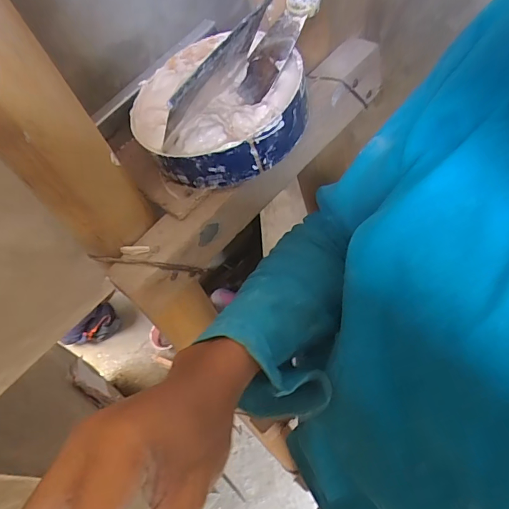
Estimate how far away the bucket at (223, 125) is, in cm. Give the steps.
Edges: (129, 112), (307, 112)
Actual size ≈ 14.9 cm
Size in pixels = 307 − 129 = 178 px
Focal length ≈ 410 px
Depth = focal length × actual size / size in pixels = 410 × 14.9 / 178 = 34.3 cm
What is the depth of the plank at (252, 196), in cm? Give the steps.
Edges: (124, 293), (379, 50)
Actual size ≈ 31.1 cm
Size in pixels = √((379 − 124)² + (293 − 50)²) = 352 px
Depth = focal length × actual size / size in pixels = 410 × 31.1 / 352 = 36.2 cm
